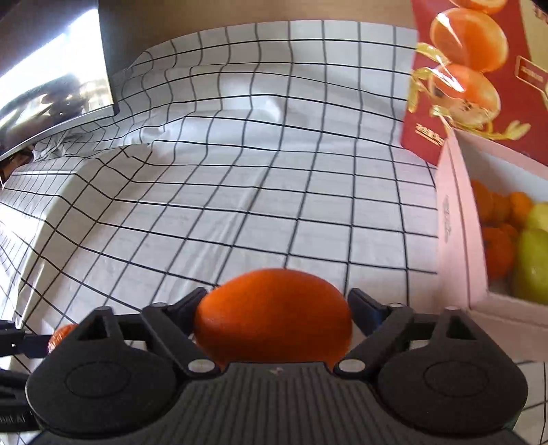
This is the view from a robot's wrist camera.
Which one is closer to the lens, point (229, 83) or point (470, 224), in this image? point (470, 224)
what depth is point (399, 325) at approx. 7.3 centimetres
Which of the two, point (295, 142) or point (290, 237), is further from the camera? point (295, 142)
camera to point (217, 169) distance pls approx. 29.9 centimetres
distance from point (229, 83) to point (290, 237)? approx. 22.7 centimetres
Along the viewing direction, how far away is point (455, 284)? approx. 12.8 centimetres
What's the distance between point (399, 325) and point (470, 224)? approx. 10.2 centimetres
